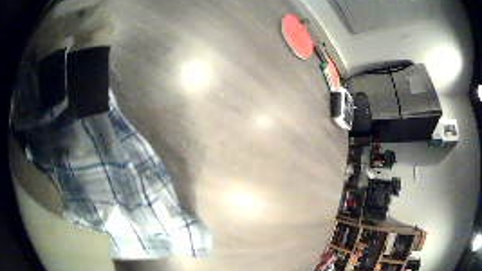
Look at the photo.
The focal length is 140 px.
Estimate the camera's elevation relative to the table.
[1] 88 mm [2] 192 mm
2
